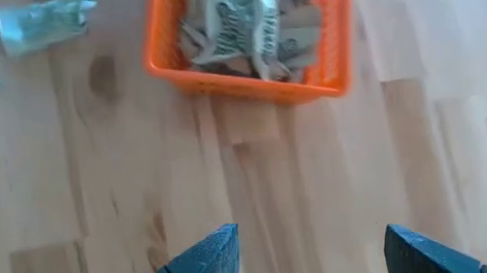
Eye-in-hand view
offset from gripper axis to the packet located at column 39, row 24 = Left 6.6 in, up 2.9 in.
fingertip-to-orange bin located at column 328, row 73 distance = 5.3 in.
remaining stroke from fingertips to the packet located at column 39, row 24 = 5.4 in.
